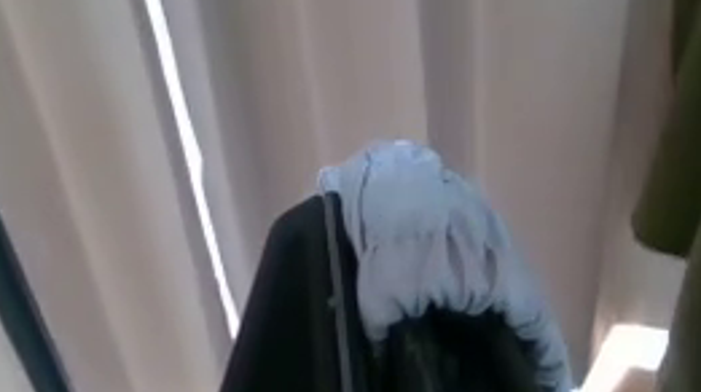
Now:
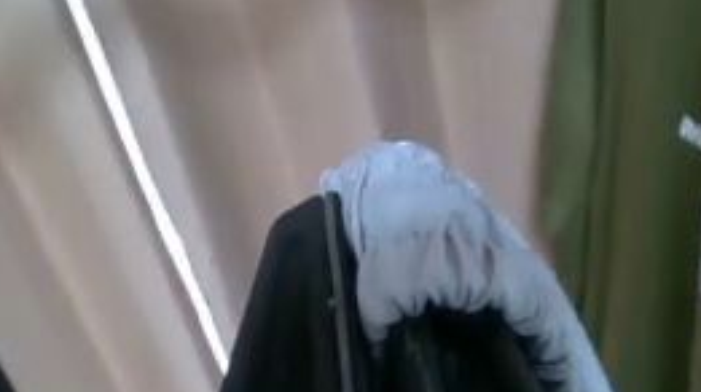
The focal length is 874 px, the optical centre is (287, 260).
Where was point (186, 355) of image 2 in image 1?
[143, 77]
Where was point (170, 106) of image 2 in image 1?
out of view
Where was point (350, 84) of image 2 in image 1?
out of view
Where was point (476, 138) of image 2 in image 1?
out of view
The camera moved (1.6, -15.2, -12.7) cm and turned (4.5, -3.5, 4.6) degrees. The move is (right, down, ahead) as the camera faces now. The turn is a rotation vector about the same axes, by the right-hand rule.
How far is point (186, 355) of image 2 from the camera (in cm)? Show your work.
In image 1: (143, 77)
Lens distortion: small
Corrected for the turn = (143, 77) rotated by (-4.5, 3.5, -4.6) degrees = (188, 159)
Shift in y = 159 - 355 = -196 px
Pixels from centre = 159 - 260 = -101 px
Depth = (focal length * move down - pixels from centre * move ahead) / shift = (874 * (-15.2) - (-101) * (-12.7)) / (-196) = (-13284.8 - 1282.7) / (-196) = -14567.5 / (-196) = 74.3 cm
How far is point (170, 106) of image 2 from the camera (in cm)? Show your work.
In image 1: out of view, so can't triangulate
Depth: about 61.4 cm
